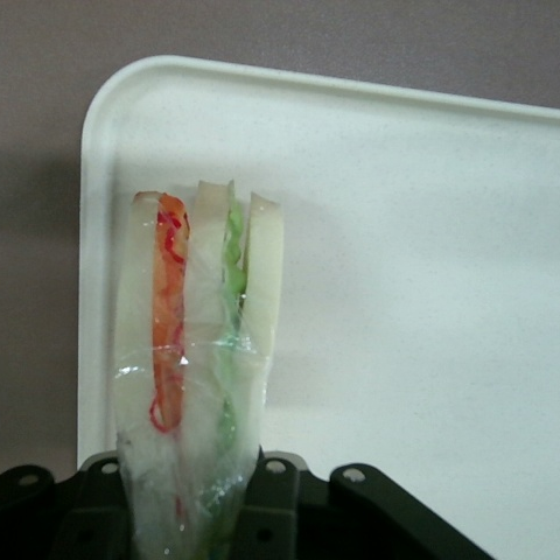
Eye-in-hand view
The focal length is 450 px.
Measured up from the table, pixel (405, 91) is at 0.0 inches.
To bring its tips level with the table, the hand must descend 2.3 inches.
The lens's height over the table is 7.8 inches.
